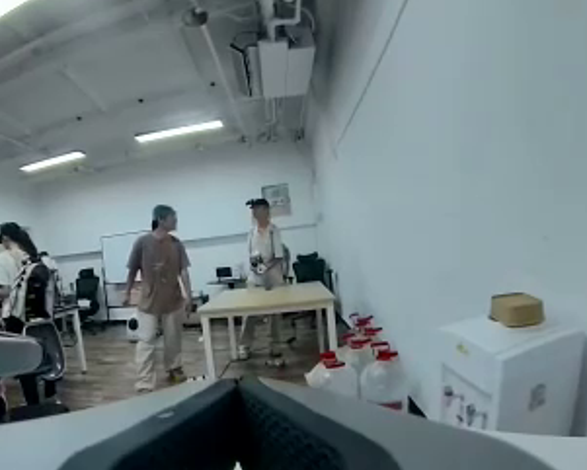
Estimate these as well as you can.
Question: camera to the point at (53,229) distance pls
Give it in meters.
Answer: Approx. 4.691 m

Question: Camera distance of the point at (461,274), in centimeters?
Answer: Approx. 121.2 cm

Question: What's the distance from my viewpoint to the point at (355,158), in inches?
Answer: Approx. 100.6 in

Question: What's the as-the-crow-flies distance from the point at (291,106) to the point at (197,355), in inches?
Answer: Approx. 142.9 in

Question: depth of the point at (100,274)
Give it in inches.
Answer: Approx. 185.8 in

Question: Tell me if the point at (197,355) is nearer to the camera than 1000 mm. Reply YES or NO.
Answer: NO

